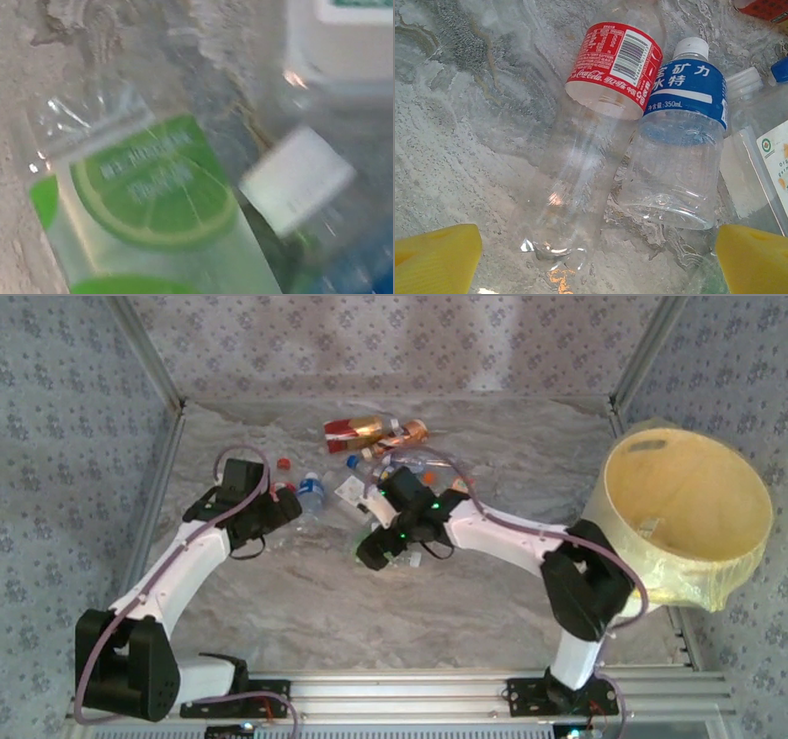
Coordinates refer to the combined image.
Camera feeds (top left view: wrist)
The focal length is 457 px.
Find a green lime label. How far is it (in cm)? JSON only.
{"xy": [156, 290], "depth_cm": 12.1}
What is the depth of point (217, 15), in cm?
18.5
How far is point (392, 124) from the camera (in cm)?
17.4
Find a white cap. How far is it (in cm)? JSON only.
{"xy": [297, 178], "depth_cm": 13.2}
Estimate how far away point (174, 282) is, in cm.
12.1
